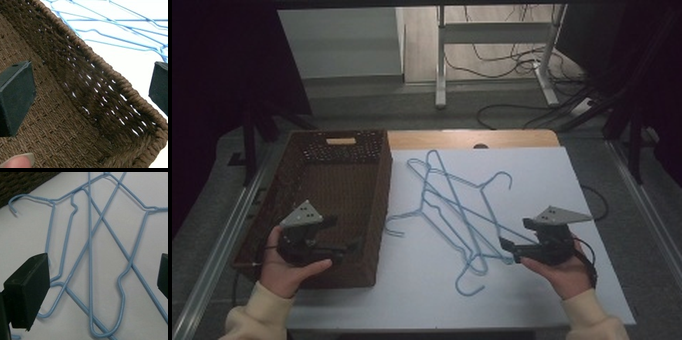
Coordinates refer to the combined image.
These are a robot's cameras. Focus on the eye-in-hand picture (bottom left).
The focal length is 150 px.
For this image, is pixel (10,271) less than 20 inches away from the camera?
yes
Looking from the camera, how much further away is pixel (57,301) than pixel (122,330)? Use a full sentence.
Compared with pixel (122,330), pixel (57,301) is farther from the lens by 1.0 inches.
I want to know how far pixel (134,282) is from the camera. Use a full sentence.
From where the picture was taken, pixel (134,282) is about 7.6 inches away.
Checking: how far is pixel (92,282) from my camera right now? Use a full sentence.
From the viewpoint of this photo, pixel (92,282) is 7.9 inches away.
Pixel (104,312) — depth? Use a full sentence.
Looking through the camera, pixel (104,312) is about 6.9 inches away.
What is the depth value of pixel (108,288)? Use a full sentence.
Pixel (108,288) appears at a camera distance of 7.6 inches.
